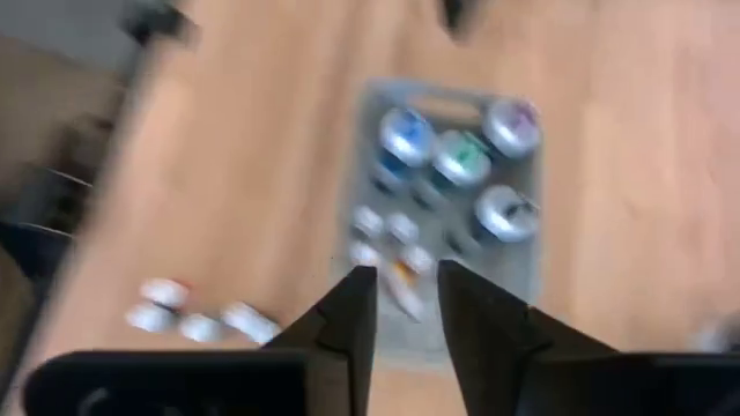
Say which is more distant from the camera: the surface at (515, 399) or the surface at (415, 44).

The farther one is the surface at (415, 44).

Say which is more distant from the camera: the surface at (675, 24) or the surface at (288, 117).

The farther one is the surface at (675, 24).

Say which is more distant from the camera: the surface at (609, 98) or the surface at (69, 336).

The farther one is the surface at (609, 98).

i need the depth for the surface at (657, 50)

Close to 38.9 centimeters.

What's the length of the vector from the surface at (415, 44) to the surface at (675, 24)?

roughly 28.6 centimeters

